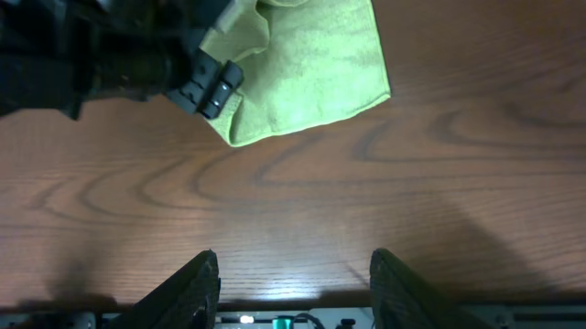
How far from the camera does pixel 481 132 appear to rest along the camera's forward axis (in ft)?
1.087

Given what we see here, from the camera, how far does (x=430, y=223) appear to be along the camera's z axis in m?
0.333

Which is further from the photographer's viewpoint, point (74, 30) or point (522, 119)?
point (522, 119)

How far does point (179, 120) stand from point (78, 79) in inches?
9.76

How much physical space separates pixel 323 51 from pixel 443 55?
0.147 m

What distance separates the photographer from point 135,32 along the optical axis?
21.1cm

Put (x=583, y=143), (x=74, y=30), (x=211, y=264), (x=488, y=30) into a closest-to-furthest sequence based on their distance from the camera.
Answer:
1. (x=211, y=264)
2. (x=74, y=30)
3. (x=583, y=143)
4. (x=488, y=30)

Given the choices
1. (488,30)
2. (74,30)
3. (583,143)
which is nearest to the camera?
(74,30)

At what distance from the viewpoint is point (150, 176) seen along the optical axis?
1.453 ft

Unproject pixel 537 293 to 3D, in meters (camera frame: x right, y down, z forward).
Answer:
(0.249, 0.132, 0.297)

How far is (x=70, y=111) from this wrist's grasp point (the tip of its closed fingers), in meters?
0.203

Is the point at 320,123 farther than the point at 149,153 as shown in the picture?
No

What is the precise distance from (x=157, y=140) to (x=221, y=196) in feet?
0.454

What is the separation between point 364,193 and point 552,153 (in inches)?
7.80

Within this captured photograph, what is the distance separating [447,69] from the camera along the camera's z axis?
0.350m

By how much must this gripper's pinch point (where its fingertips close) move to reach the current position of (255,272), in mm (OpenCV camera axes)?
(-45, 106, 286)

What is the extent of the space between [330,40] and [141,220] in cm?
37.3

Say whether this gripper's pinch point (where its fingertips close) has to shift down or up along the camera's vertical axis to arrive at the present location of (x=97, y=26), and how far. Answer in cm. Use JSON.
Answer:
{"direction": "up", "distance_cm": 12.3}

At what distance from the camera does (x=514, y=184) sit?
0.315m

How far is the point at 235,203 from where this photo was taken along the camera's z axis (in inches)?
15.78

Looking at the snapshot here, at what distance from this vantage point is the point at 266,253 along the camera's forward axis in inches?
14.94

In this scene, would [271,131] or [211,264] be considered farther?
[271,131]

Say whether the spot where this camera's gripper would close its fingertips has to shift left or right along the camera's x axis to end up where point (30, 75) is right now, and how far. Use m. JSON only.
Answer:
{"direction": "left", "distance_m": 0.148}

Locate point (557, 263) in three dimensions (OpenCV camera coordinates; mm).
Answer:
(268, 101, 296)

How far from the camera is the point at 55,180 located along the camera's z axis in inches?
19.45

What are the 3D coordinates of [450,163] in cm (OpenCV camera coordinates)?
(18.1, 0.0, 33.5)

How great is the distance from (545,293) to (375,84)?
0.283 metres
